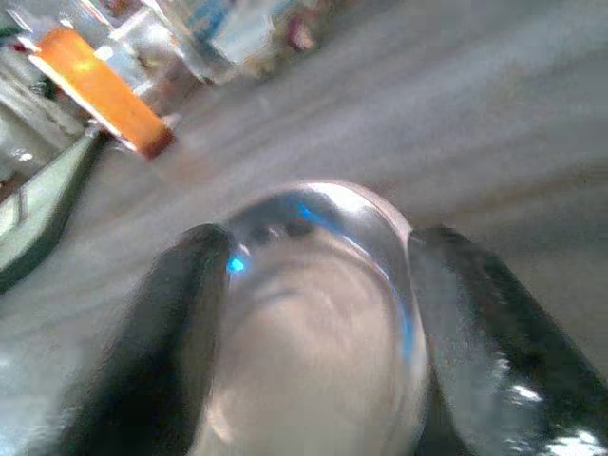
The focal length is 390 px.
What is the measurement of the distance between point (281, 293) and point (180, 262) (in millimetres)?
108

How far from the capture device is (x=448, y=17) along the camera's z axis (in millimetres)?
253

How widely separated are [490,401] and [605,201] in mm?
90

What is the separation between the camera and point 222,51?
364mm

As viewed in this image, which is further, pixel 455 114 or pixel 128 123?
pixel 128 123

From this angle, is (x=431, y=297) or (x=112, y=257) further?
(x=112, y=257)

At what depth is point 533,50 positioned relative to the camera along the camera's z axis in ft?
0.600

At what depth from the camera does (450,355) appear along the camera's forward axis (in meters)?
0.073

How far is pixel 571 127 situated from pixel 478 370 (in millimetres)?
121

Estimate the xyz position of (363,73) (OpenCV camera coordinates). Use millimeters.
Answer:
(43, -105, 273)

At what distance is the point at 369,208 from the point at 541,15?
142 millimetres

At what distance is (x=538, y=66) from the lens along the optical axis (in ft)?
0.571

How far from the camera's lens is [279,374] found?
156 mm

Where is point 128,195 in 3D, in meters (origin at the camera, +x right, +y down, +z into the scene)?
(-0.190, -0.029, 0.421)

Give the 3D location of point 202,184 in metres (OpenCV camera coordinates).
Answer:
(-0.080, -0.030, 0.311)

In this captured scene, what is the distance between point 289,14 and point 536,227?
29.3 cm

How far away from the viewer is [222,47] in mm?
361

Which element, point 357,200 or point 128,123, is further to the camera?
point 128,123

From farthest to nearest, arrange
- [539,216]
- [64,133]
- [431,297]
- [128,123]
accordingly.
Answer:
[64,133], [128,123], [539,216], [431,297]

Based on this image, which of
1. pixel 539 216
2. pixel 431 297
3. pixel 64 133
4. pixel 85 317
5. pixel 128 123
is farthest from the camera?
pixel 64 133

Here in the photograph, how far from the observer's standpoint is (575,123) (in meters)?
0.143

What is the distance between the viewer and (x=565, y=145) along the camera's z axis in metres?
0.138
